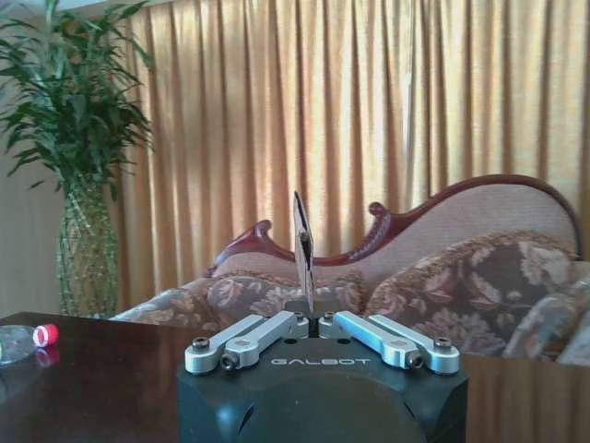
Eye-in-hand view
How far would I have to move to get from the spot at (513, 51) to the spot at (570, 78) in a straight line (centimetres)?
31.3 centimetres

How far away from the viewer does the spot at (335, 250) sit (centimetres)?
227.4 centimetres

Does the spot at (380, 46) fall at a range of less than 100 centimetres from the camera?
No

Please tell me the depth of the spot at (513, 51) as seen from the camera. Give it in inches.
76.1 inches

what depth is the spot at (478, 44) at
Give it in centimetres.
197.5 centimetres

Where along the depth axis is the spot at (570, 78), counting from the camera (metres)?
1.860 metres

